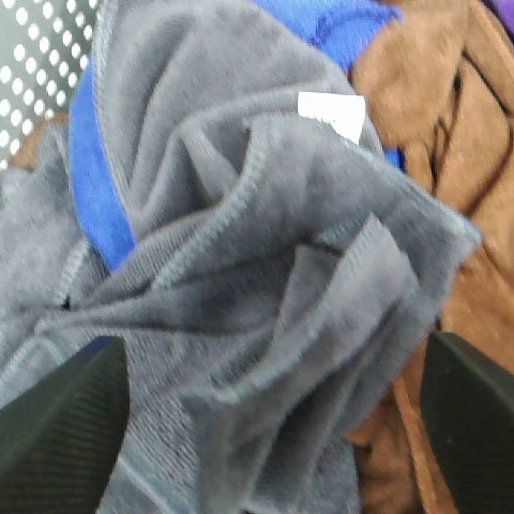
What advance is still needed to bring the fingertips level with the cloth at pixel (286, 275)? (Unit: cm) Reply in plain English. -> Close to 7.6 cm.
I need to line up with the cloth at pixel (286, 275). How far sideways? (Unit: cm) Reply in plain English. -> Something like 0.6 cm right.
